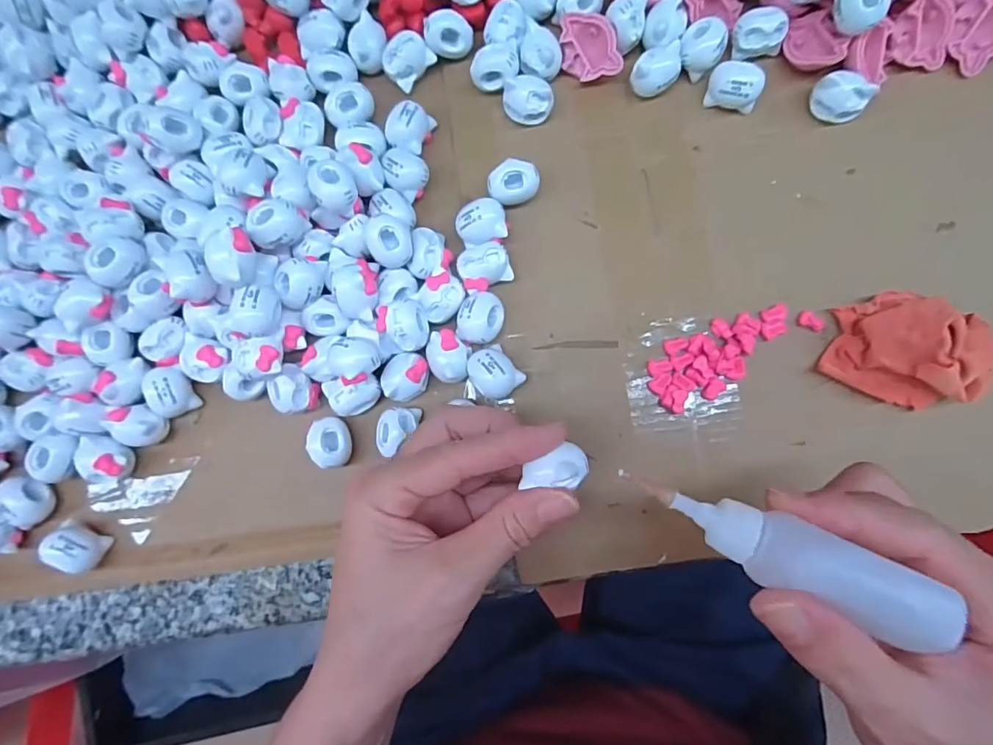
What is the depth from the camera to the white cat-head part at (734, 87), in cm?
25.9
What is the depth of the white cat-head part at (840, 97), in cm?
25.4
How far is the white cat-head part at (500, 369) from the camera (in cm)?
25.1
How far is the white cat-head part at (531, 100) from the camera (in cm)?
26.3
